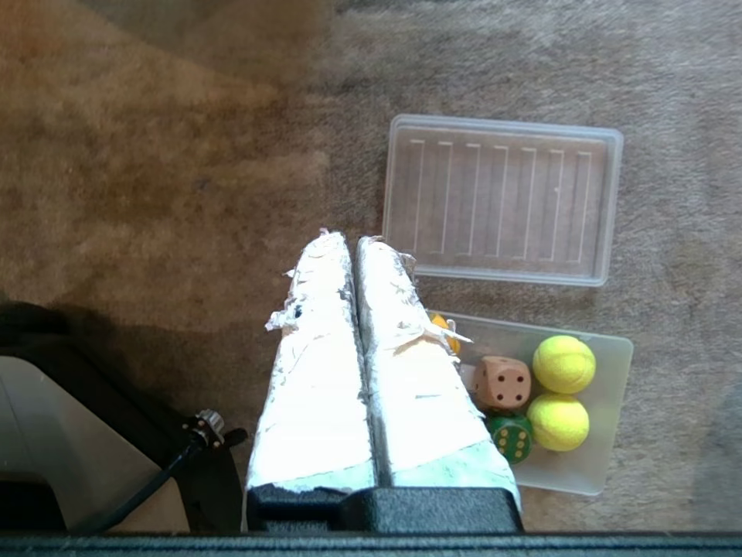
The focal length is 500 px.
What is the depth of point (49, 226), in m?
0.61
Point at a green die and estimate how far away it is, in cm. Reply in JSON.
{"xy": [510, 428], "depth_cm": 56.6}
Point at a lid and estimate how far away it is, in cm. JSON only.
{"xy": [500, 186], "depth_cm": 59.3}
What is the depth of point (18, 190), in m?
0.61
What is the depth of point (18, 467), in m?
0.38
